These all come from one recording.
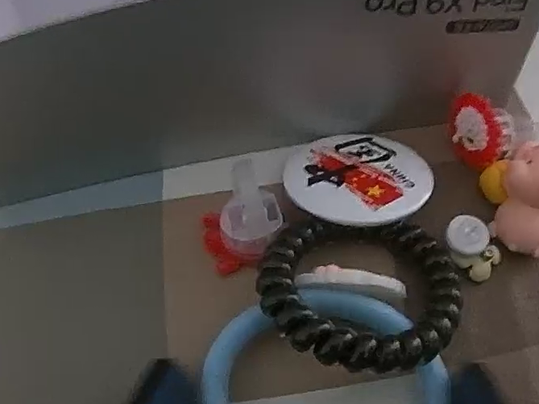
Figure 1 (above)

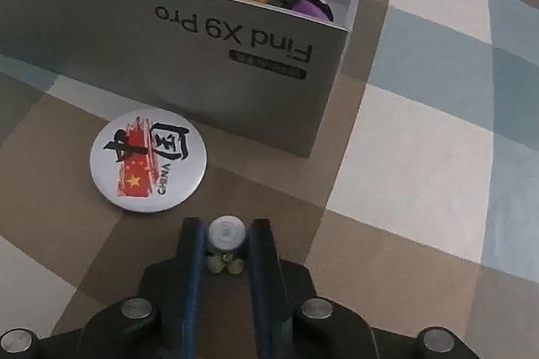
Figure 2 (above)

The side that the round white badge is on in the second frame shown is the left.
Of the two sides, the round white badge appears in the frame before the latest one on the right.
